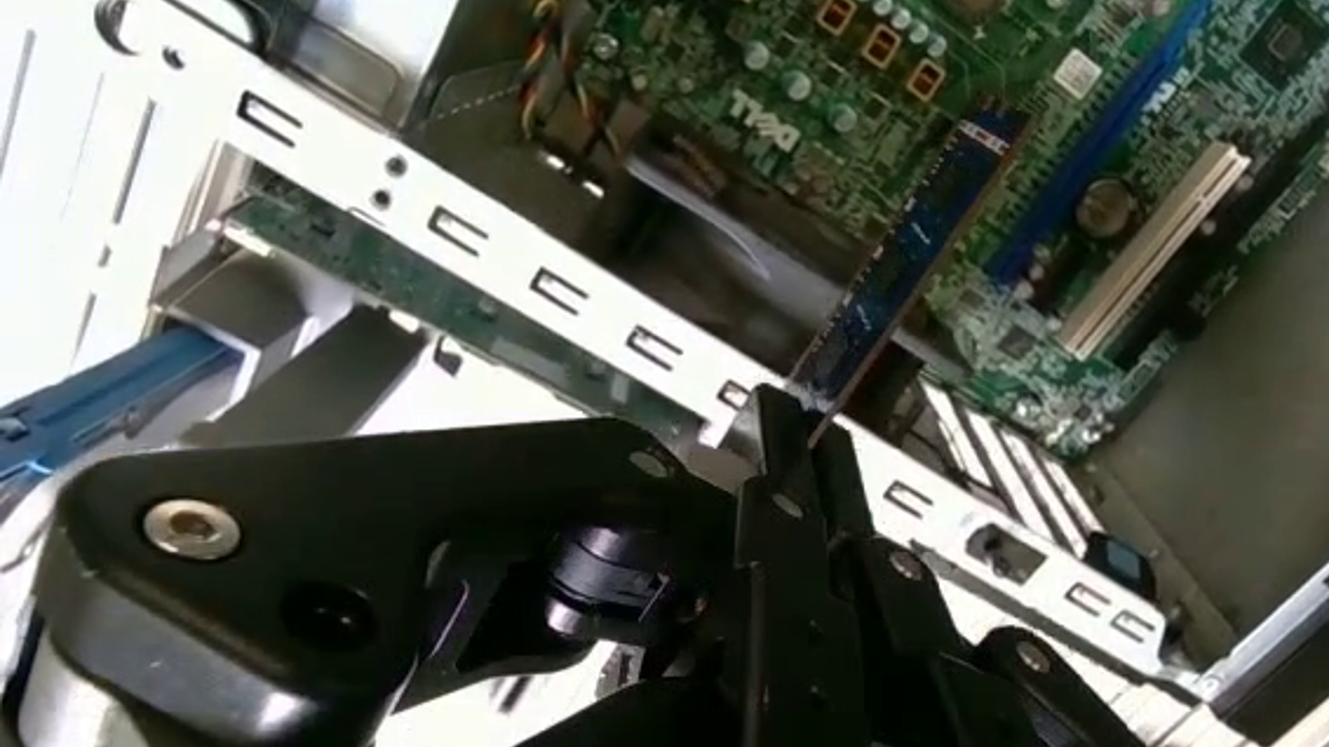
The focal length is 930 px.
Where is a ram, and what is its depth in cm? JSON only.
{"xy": [907, 252], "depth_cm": 14.5}
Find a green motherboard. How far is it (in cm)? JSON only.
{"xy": [1175, 66], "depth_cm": 31.1}
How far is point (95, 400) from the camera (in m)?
0.273
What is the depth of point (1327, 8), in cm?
30.3
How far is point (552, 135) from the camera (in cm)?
26.5
